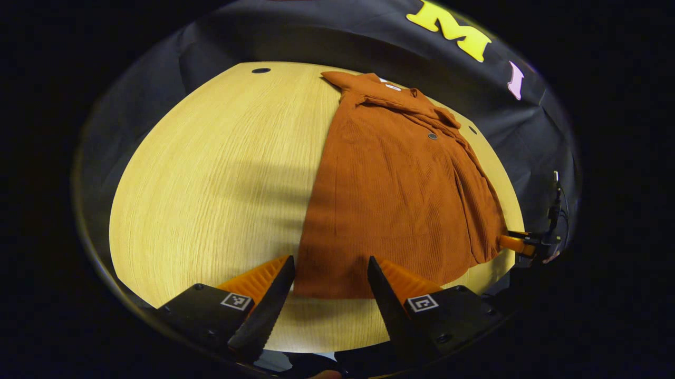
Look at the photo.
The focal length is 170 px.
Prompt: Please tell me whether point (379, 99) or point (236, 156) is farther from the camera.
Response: Point (379, 99) is farther.

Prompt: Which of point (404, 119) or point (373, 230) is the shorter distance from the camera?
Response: Point (373, 230) is the nearer one.

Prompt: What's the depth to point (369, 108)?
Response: It's about 27.1 cm away.

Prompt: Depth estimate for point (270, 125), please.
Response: It's about 20.6 cm away.

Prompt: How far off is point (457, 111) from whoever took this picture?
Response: Roughly 52.6 cm from the viewpoint.

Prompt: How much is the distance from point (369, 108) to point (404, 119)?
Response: Close to 7.6 cm.

